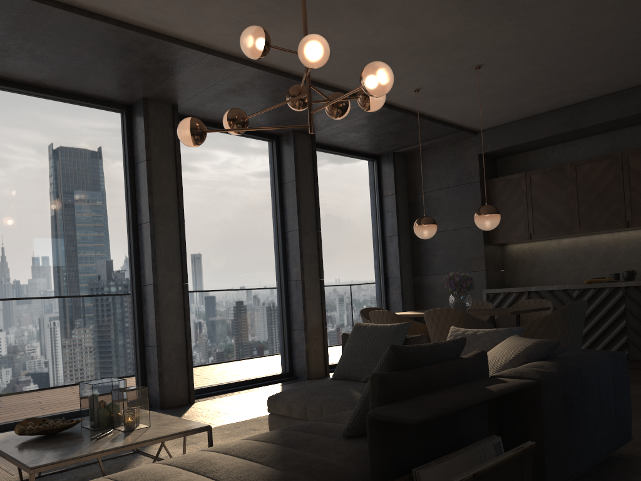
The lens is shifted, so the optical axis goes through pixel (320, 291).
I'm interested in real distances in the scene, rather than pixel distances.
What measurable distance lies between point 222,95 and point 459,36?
7.47 feet

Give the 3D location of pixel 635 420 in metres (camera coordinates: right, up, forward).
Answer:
(2.19, -0.90, 3.84)

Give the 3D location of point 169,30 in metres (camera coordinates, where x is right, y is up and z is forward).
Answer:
(-1.13, 1.96, 4.16)

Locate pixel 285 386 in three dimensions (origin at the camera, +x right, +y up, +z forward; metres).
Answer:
(-0.39, -1.08, 6.28)

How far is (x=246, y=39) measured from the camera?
3.30m

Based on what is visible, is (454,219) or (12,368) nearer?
(12,368)

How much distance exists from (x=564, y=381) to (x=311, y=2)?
9.92ft

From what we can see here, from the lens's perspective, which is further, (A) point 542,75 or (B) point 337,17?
(A) point 542,75

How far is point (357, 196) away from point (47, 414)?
4832mm

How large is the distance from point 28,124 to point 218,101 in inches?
68.6

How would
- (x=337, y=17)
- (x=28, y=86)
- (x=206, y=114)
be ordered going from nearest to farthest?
(x=337, y=17) → (x=28, y=86) → (x=206, y=114)

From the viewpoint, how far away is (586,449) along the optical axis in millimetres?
2705

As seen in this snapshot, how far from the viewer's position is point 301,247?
262 inches

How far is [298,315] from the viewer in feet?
22.0

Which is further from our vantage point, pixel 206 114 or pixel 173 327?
pixel 206 114

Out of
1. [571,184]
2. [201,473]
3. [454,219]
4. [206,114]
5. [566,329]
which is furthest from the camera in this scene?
[454,219]

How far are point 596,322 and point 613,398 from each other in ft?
12.0

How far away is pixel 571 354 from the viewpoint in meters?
2.99

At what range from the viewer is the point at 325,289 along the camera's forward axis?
7.31m

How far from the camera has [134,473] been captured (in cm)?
205

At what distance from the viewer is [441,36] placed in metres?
4.53

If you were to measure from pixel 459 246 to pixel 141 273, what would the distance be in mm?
4282

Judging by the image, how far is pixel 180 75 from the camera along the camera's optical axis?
487cm
